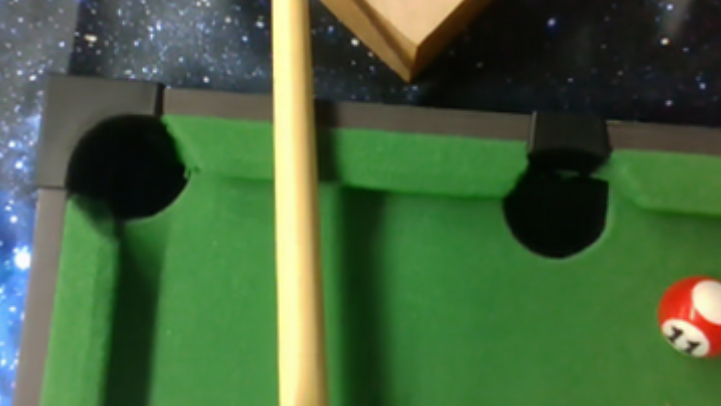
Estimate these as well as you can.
Work out how far the spot at pixel (x=187, y=27) is from the camera's viewpoint. Seen from the camera, the spot at pixel (x=187, y=27) lies at a depth of 32.0 centimeters.
Please verify whether the lens is less than 40 centimeters from the spot at pixel (x=605, y=298). yes
distance camera the spot at pixel (x=647, y=292) Measured from the camera, the spot at pixel (x=647, y=292) is 25.3 centimeters away.
Verify: the spot at pixel (x=227, y=119) has smaller depth from the camera than the spot at pixel (x=643, y=85). yes
Judging from the image, how far is the spot at pixel (x=605, y=298) from the spot at pixel (x=227, y=119)? Going straight from the spot at pixel (x=605, y=298) to the spot at pixel (x=227, y=119) covers 11.4 centimeters.
Estimate the distance from the camera to the spot at pixel (x=262, y=272). The z-distance from the camera to the spot at pixel (x=262, y=272) is 25.2 centimeters.
What distance separates the spot at pixel (x=175, y=394) from the camera? Looking through the camera, the spot at pixel (x=175, y=394) is about 24.7 centimeters away.
